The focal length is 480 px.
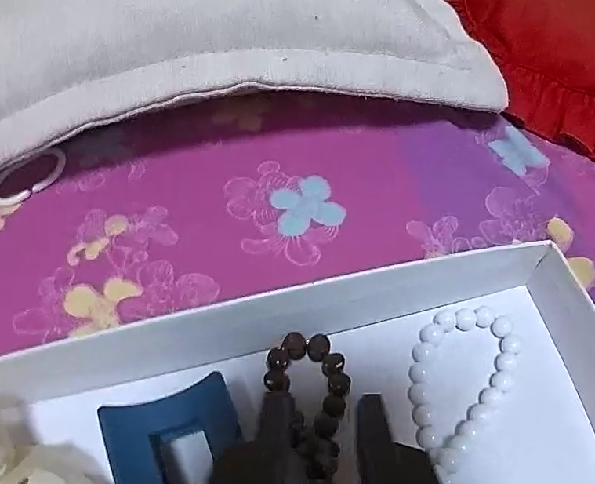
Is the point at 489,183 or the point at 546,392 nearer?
the point at 546,392

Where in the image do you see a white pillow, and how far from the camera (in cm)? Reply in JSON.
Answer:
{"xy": [167, 42], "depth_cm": 22.6}

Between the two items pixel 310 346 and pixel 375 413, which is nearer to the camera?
pixel 375 413

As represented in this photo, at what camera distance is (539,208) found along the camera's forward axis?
9.38 inches

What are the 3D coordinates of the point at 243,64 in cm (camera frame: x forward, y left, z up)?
(23.2, 2.7, 8.9)

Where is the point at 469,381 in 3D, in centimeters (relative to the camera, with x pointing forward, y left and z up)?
(18.6, -7.2, -5.7)

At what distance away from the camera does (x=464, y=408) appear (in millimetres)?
179

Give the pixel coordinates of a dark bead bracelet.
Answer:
[316, 410]

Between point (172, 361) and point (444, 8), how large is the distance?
265 mm

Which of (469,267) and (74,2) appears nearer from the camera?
(469,267)

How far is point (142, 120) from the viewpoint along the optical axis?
29.1 cm

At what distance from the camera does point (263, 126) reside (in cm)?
28.4

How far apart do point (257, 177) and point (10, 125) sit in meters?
0.141

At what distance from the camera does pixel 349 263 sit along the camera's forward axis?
224mm

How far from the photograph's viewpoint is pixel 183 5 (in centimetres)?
22.5

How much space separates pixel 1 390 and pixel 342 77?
219mm

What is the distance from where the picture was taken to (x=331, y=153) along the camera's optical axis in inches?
10.59

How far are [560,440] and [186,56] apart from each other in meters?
0.250

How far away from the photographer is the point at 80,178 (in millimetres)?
264
